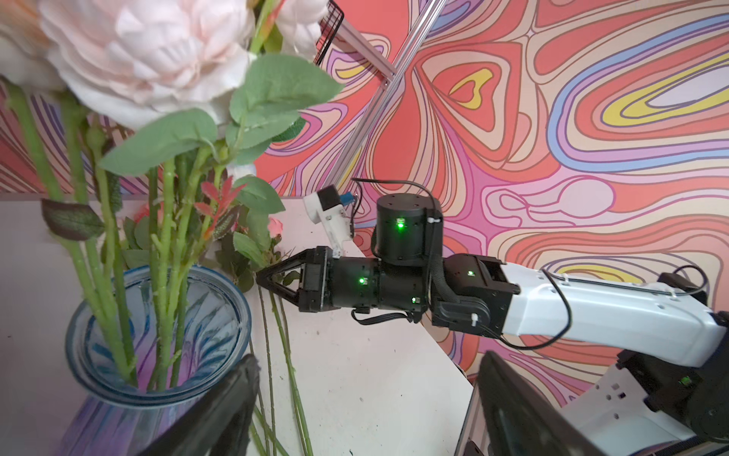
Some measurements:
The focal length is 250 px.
* **the green stem at (269,395) side-to-side offset from the jaws:** left: 14.2cm
* **the white flower at (294,16) vert. offset from the tool axis, wrist cam:** up: 11.6cm
* **in-plane offset from the gripper's centerline to the vase:** left: 17.7cm and down: 11.2cm
* **the white flower at (294,16) offset from the gripper tips along pointing direction:** 9.0cm
* **gripper advance to level with the vase:** 4.7cm
* **gripper approach distance the green stem at (269,395):** 17.2cm
